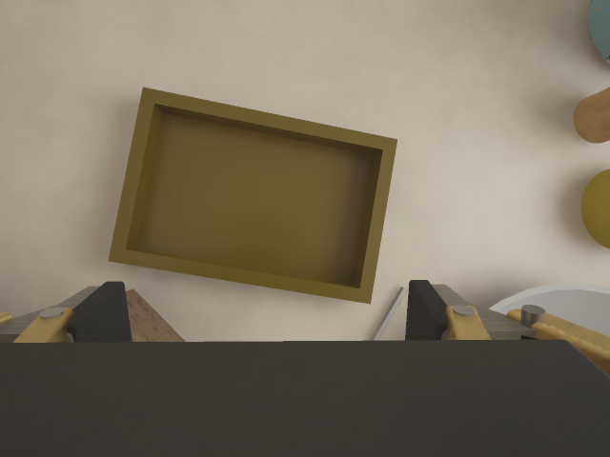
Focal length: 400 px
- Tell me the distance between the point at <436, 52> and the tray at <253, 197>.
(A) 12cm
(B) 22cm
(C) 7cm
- A
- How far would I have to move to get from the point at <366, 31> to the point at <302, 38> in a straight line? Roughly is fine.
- 3cm.
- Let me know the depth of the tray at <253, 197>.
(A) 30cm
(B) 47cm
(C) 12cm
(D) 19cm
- D
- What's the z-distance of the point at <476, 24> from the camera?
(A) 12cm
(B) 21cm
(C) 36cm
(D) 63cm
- B
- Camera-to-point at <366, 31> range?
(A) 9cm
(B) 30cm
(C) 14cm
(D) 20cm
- D
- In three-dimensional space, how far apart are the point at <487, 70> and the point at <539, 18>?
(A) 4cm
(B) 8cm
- A
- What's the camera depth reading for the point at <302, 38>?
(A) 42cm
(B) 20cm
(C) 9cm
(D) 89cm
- B
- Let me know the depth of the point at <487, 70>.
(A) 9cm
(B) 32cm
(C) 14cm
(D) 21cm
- D
